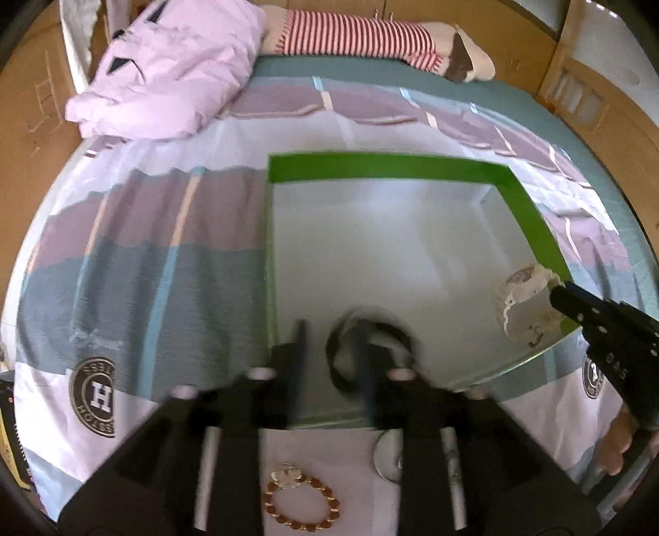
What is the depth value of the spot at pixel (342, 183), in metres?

approximately 0.243 m

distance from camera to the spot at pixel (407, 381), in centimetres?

approximately 7.2 cm

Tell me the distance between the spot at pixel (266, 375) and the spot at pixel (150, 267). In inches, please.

approximately 8.6 in

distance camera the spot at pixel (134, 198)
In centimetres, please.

approximately 25.8 cm

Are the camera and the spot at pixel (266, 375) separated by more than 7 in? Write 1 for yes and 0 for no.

0

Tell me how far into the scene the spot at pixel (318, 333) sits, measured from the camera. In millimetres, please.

approximately 204 mm

